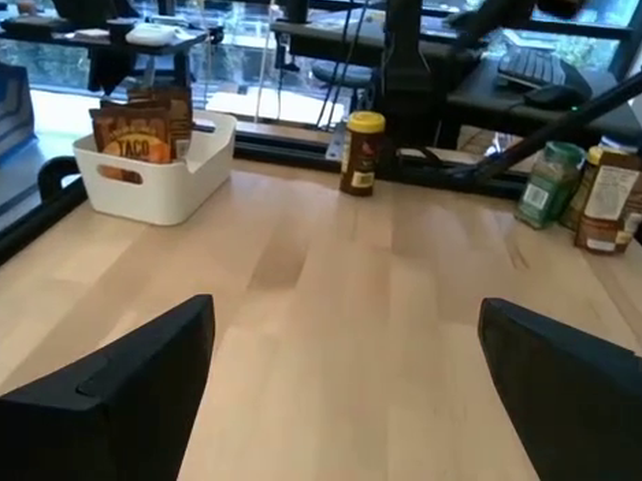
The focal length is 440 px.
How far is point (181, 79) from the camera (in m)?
2.176
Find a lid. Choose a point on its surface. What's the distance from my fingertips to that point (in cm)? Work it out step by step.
Where the fingertips would meet: at (336, 316), depth ≈ 11.0 cm
Lid: at (366, 120), depth ≈ 57.0 cm
Ahead = object depth - fingertip depth = 57.0 - 11.0 = 46.0 cm
Right of the fingertips ≈ 8.1 cm
Down from the fingertips ≈ -17.2 cm
Total distance = √(ahead² + right² + down²) = √(46.0² + 8.1² + (-17.2)²) = 49.8 cm
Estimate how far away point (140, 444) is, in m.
0.069
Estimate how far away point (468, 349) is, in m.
0.390
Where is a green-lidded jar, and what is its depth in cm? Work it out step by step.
Pixel: (555, 178)
Edges: (531, 224), (571, 143)
Size in the image = √((571 - 531)² + (224 - 143)²) = 90 px
Physical size ≈ 11.1 cm
Distance = focal length · physical size / size in the image = 440 · 11.1 / 90 = 54.3 cm
